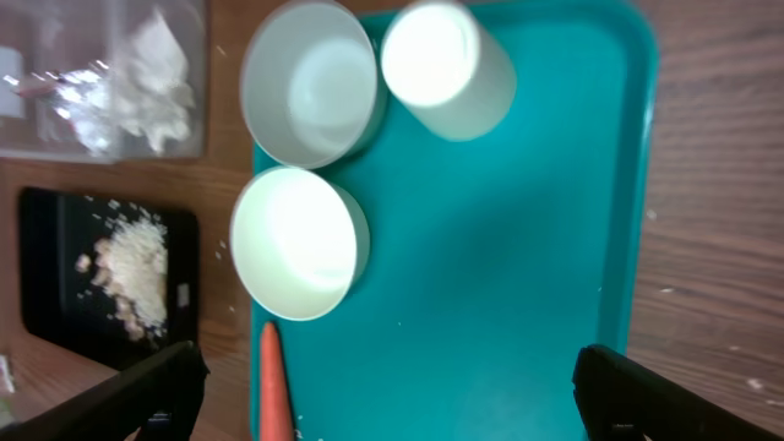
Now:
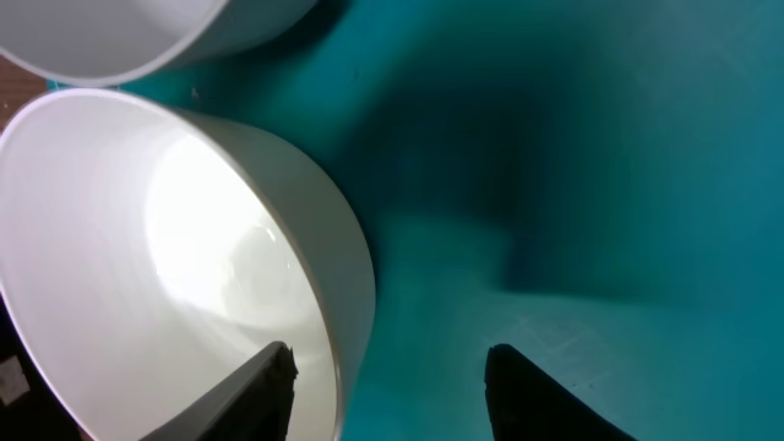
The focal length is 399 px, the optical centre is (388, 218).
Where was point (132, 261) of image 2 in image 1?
[271, 232]
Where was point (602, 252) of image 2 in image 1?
[448, 238]
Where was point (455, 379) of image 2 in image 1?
[397, 290]
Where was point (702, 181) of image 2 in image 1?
[475, 215]
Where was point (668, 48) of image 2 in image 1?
[464, 174]
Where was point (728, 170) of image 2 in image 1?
[481, 212]
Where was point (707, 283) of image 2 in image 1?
[478, 249]
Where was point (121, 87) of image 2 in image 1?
[278, 162]
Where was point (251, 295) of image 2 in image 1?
[319, 251]
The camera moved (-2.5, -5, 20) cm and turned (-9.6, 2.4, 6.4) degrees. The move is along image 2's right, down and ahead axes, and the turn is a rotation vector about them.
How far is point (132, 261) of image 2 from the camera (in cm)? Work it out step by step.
Same point in image 1: (271, 232)
Lens distortion: small
With the camera's turn undone = (271, 232) rotated by (9.6, -2.4, -6.4) degrees = (250, 179)
Shift in x = 250 - 132 = 118 px
Pixels from centre = 250 - 388 = -138 px
Depth = (focal length · move right - pixels from centre · move ahead) / shift = (399 · (-2.5) - (-138) · 20) / 118 = (-997.5 - (-2760)) / 118 = 1762.5 / 118 = 14.9 cm
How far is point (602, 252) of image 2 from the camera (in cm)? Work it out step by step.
Same point in image 1: (448, 238)
Lens distortion: small
With the camera's turn undone = (448, 238) rotated by (9.6, -2.4, -6.4) degrees = (429, 165)
Shift in x = 429 - 602 = -173 px
Pixels from centre = 429 - 388 = 41 px
Depth = (focal length · move right - pixels from centre · move ahead) / shift = (399 · (-2.5) - 41 · 20) / (-173) = (-997.5 - 820) / (-173) = -1817.5 / (-173) = 10.5 cm
